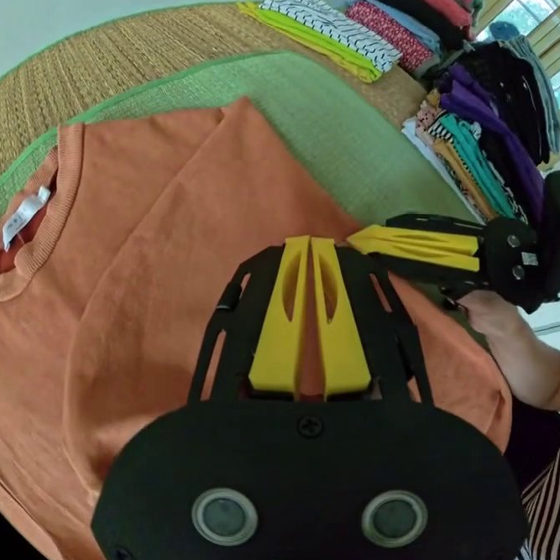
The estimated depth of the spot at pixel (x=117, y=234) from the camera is 183 mm.
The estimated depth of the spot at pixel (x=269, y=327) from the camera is 82 mm.
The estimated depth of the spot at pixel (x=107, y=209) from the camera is 181 mm.
